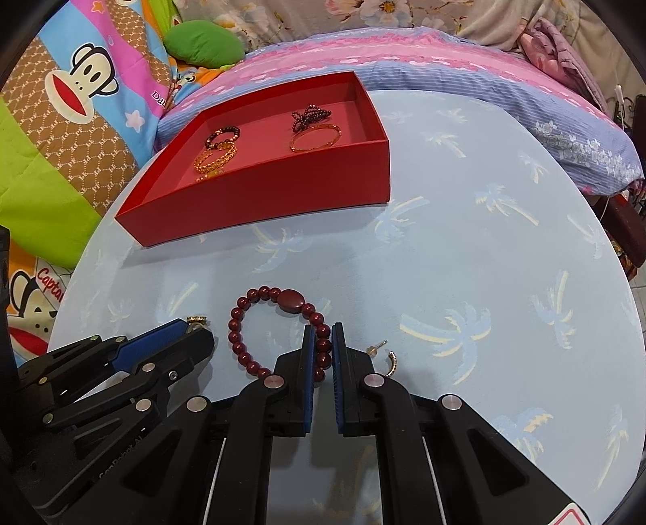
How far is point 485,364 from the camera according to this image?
103mm

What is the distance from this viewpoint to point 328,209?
0.180 metres

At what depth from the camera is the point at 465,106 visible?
25.5 cm

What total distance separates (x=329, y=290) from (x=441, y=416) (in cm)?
9.7

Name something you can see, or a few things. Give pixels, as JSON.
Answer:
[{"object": "red bead bracelet", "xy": [279, 327]}]

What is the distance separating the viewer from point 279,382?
7.8 centimetres

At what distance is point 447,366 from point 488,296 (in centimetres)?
4.9

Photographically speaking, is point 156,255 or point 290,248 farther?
point 156,255

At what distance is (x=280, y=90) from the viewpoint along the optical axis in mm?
286

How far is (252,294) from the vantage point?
0.149m

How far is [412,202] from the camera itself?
169 millimetres

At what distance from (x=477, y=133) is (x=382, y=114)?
118 mm

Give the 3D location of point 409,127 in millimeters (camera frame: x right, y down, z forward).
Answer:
(94, -159, 230)

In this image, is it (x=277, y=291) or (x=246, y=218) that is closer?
(x=277, y=291)

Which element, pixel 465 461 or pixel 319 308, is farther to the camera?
pixel 319 308

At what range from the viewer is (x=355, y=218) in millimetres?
171

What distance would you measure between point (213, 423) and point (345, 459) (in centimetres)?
6.9

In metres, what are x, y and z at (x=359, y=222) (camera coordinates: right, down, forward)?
(0.024, -0.033, 0.168)
